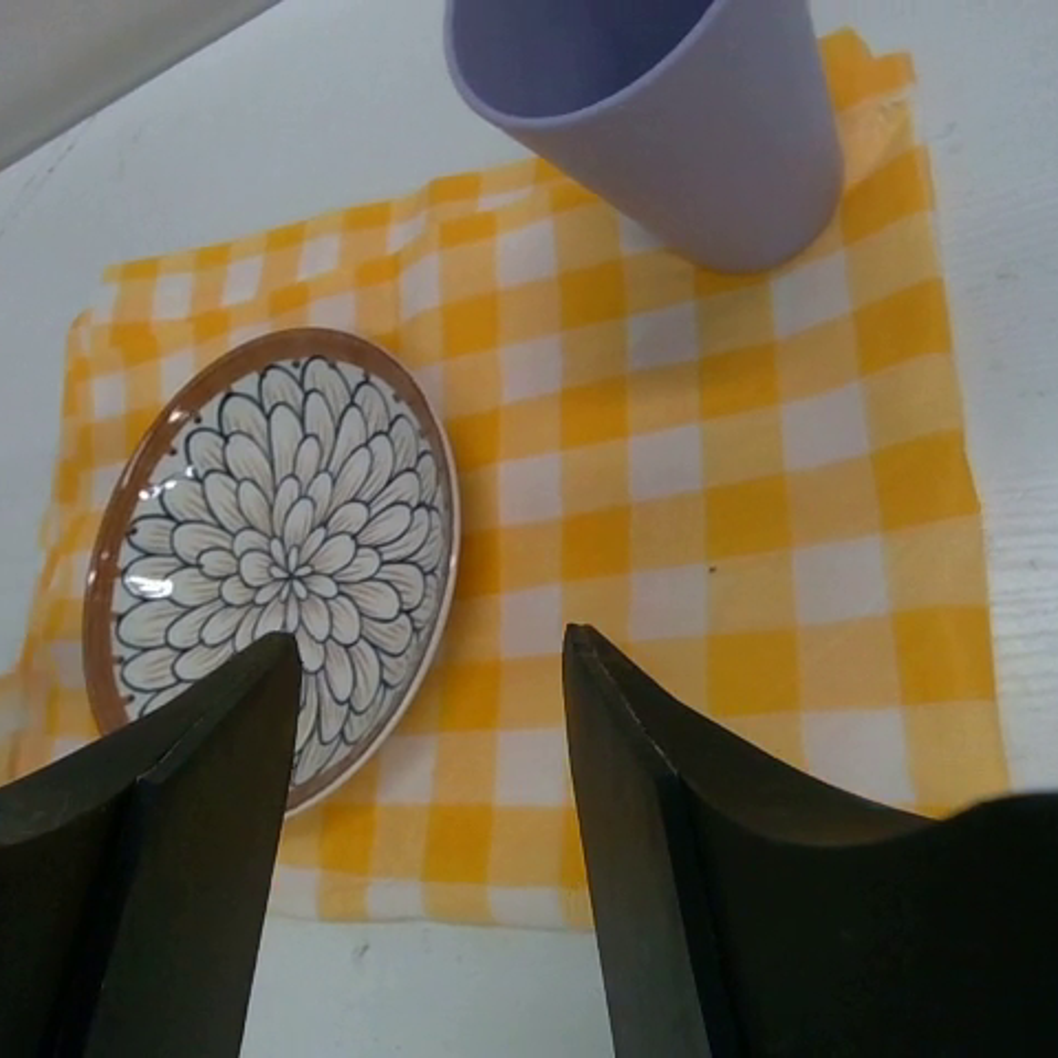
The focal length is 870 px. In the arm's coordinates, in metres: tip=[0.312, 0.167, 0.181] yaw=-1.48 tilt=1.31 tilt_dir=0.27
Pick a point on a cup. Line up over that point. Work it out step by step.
Cup: pixel (655, 111)
Going straight down, the gripper lands at: (708, 748)
Offset right in the image ≈ 0.041 m (measured in the arm's xy plane; from this camera angle, the point appears left of the landing spot)
Offset up in the image ≈ 0.128 m
Image right, in the arm's axes = (cos(yaw), sin(yaw)) = (cos(-1.48), sin(-1.48)) = (0.091, -0.996)
Image up, in the arm's axes = (-sin(yaw), cos(yaw)) = (0.996, 0.091)
Move = offset right × image right + offset up × image up = 0.041 × (0.091, -0.996) + 0.128 × (0.996, 0.091) = (0.131, -0.029) m
New position = tip + move = (0.312, 0.167) + (0.131, -0.029) = (0.443, 0.138) m
Distance to move = √(0.131² + (-0.029)²) = 0.134 m
Lined up before moving (within 0.02 m)? 0.134 ≥ 0.02, so no
